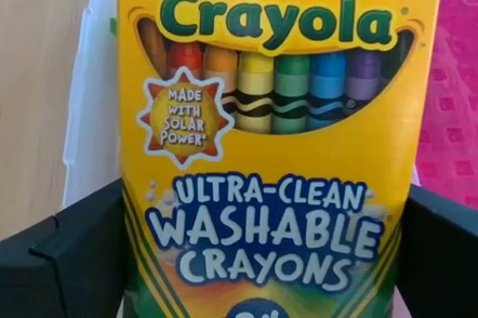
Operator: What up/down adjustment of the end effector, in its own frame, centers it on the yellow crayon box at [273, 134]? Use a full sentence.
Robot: In the gripper's frame, the yellow crayon box at [273, 134] sits relative to its pointing line, up or down, at 28 millimeters up.
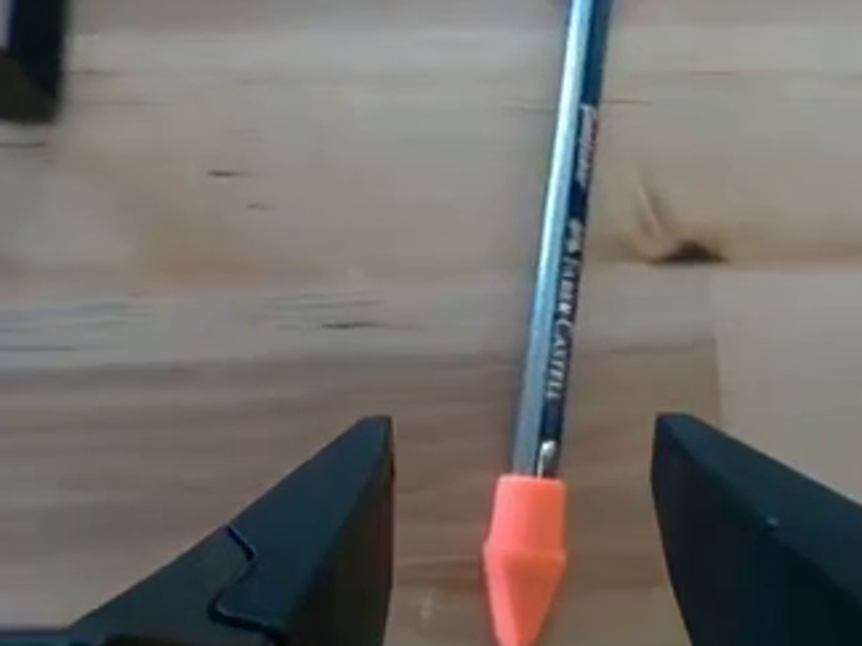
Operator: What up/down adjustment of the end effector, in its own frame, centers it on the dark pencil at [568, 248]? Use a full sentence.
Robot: In the gripper's frame, the dark pencil at [568, 248] sits relative to its pointing line, up or down, at 15 millimeters up.
